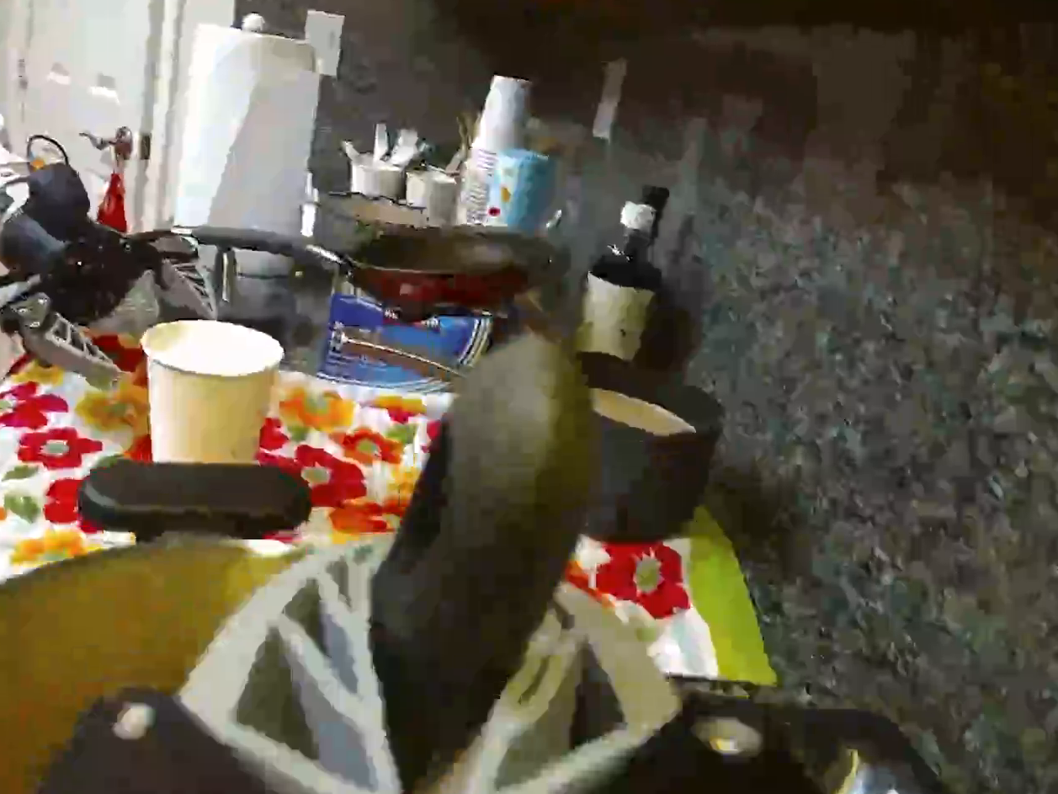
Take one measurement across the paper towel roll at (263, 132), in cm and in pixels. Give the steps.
Physical span: about 15.1 cm
Edge pixels: (183, 122), (311, 139)
Span in the image = sqrt((311 - 183)^2 + (139 - 122)^2) = 129 px
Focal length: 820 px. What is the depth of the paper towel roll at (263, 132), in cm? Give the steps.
Depth = focal length * physical span / span in the image = 820 * 15.1 / 129 = 96.0 cm
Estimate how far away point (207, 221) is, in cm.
93.2
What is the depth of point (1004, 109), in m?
0.46
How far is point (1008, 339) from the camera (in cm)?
43.9
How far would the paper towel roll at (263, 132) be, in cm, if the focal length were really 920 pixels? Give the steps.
Depth = focal length * physical span / span in the image = 920 * 15.1 / 129 = 107.7 cm
